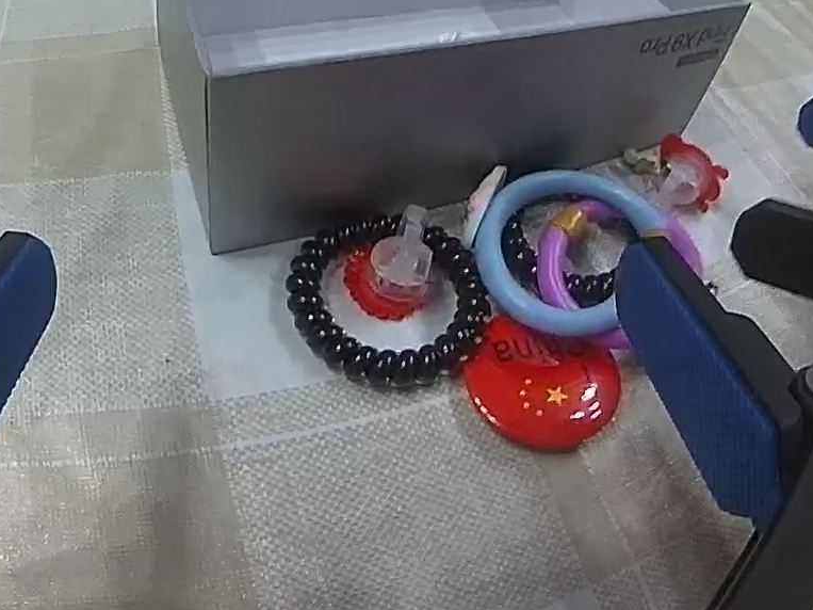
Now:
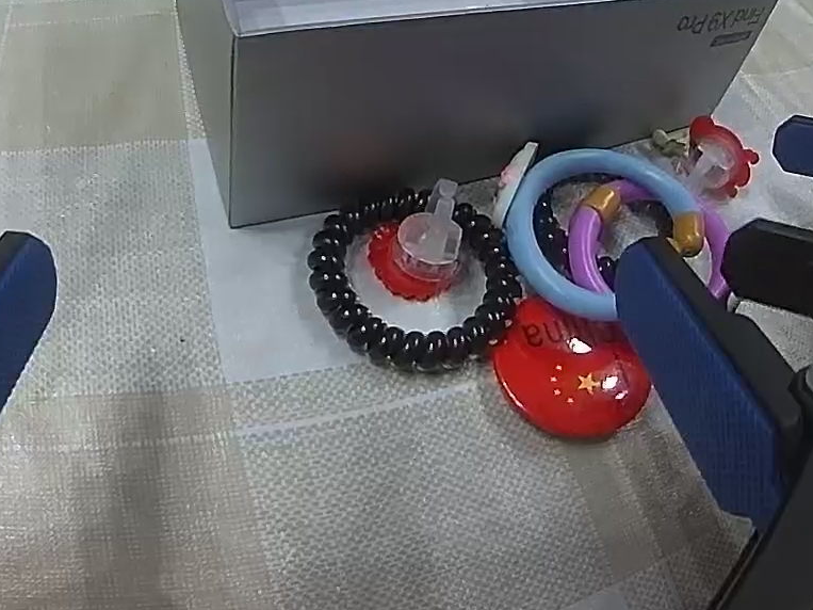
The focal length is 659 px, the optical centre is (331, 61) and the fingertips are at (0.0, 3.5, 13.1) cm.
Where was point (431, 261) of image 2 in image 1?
[403, 283]
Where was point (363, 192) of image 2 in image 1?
[339, 217]
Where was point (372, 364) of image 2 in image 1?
[348, 380]
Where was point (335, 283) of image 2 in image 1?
[311, 305]
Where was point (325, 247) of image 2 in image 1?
[302, 271]
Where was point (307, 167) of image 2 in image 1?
[284, 195]
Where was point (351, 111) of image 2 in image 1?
[322, 143]
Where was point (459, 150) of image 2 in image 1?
[431, 175]
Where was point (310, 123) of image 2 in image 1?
[286, 153]
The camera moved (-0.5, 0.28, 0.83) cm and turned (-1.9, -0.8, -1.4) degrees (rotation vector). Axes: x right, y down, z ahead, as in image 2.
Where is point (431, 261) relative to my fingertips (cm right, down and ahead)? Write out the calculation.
In image 1: (403, 283)
Lens distortion: small
With the camera's turn undone = (403, 283) rotated by (1.9, 0.8, 1.4) degrees = (406, 261)
Parallax in x = 406 − 431 = -25 px
Pixels from centre = 406 − 331 = 75 px
Depth = (focal length × move right − pixels from centre × move ahead) / parallax = (659 × (-0.5) − 75 × 0.83) / (-25) = (-329.5 − 62.25) / (-25) = -391.75 / (-25) = 15.7 cm
Right of the camera ≈ 2.5 cm
Down from the camera ≈ 5.0 cm
Offset = (right, down, depth) − fingertips = (2.5, 5.0, 15.7) − (0.0, 3.5, 13.1) = (2.5, 1.5, 2.6) cm
If I closed now, would that point be between the fingertips? no
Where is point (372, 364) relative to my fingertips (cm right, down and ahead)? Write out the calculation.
In image 1: (348, 380)
Lens distortion: large, but it has little effect on this depth
With the camera's turn undone = (348, 380) rotated by (1.9, 0.8, 1.4) degrees = (349, 354)
Parallax in x = 349 − 372 = -23 px
Pixels from centre = 349 − 331 = 18 px
Depth = (focal length × move right − pixels from centre × move ahead) / parallax = (659 × (-0.5) − 18 × 0.83) / (-23) = (-329.5 − 14.94) / (-23) = -344.44 / (-23) = 15.0 cm
Right of the camera ≈ 1.0 cm
Down from the camera ≈ 7.5 cm
Offset = (right, down, depth) − fingertips = (1.0, 7.5, 15.0) − (0.0, 3.5, 13.1) = (1.0, 4.0, 1.9) cm
If I closed now, would that point be between the fingertips? no
